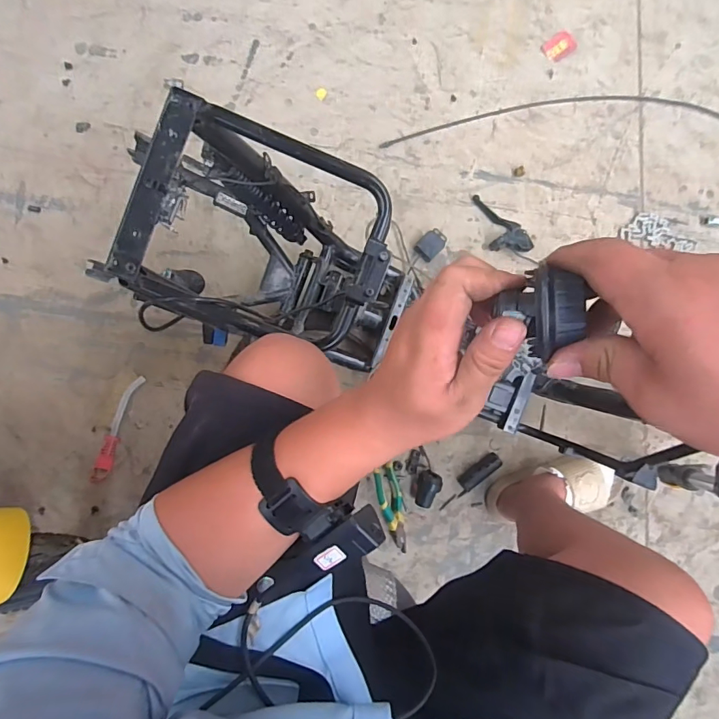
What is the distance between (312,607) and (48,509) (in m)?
0.748

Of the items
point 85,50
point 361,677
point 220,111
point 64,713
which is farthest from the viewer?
point 85,50

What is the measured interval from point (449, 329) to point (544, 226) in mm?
875

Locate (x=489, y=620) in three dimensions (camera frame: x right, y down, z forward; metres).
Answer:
(0.134, 0.270, 0.447)

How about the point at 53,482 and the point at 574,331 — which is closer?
the point at 574,331

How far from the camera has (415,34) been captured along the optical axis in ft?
3.312

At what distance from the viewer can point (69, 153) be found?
3.148 feet

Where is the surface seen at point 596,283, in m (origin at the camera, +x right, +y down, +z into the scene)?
(0.111, -0.035, 0.211)

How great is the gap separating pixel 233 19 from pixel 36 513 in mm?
1132

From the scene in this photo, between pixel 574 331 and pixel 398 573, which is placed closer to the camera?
pixel 574 331

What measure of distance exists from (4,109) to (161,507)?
1086 millimetres

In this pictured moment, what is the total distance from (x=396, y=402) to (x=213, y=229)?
2.681ft

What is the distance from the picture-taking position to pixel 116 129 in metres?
0.963

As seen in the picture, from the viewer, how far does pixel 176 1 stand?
0.996 metres

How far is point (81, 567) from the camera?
11.08 inches

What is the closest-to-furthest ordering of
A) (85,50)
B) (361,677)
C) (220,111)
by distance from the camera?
(361,677) → (220,111) → (85,50)

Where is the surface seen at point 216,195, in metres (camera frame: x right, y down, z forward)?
(-0.243, -0.277, 0.752)

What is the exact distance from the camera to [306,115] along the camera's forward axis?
3.218ft

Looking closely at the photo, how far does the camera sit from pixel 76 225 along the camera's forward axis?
3.012ft

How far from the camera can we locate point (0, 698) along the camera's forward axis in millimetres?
197

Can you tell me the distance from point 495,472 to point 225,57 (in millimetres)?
1082

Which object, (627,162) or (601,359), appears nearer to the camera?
(601,359)

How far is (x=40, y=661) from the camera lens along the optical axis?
0.218 metres
